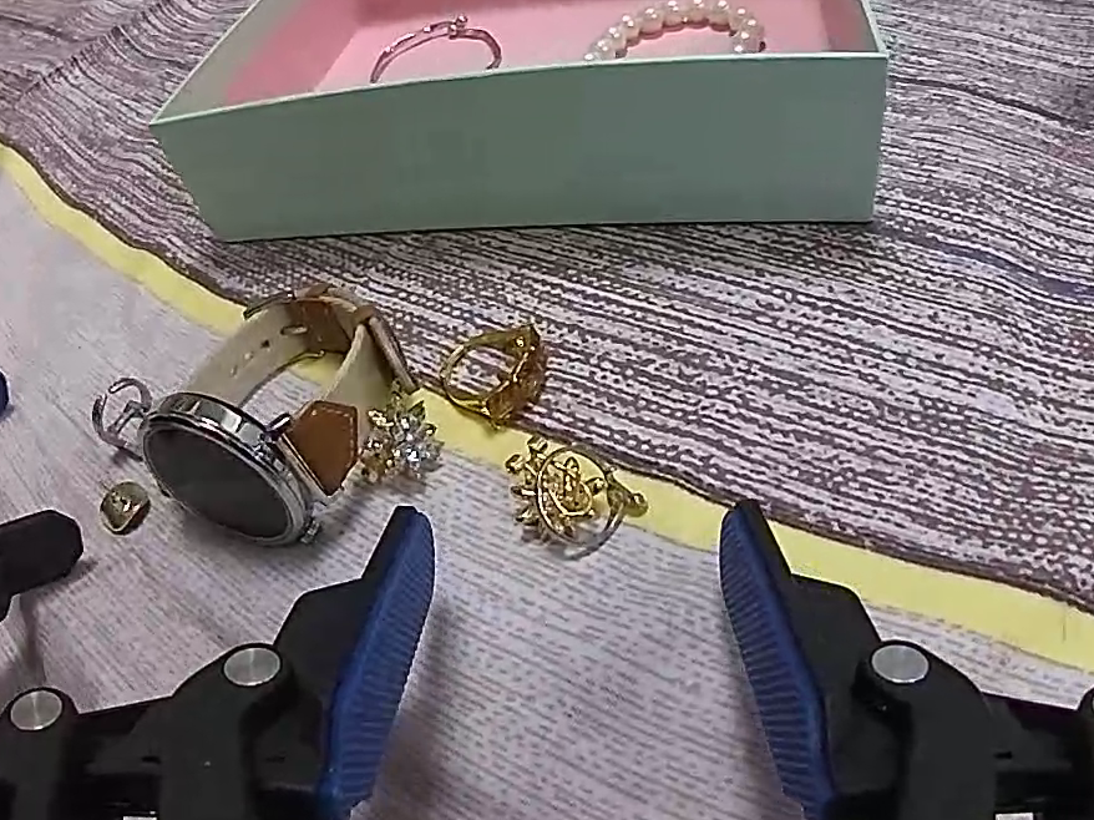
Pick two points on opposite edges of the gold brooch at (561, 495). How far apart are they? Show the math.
True size ≈ 2.5 cm
Edge pixels: (514, 456), (610, 536)
Size in pixels = √((610 - 514)² + (536 - 456)²) = 125 px
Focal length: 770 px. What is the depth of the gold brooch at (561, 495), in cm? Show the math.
Distance from the camera = focal length × true size / size in pixels = 770 × 2.5 / 125 = 15.4 cm
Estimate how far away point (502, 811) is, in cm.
10.7
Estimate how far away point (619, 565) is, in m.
0.137
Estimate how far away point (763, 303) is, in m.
0.174
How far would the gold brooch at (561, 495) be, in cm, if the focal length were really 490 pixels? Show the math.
Distance from the camera = focal length × true size / size in pixels = 490 × 2.5 / 125 = 9.8 cm
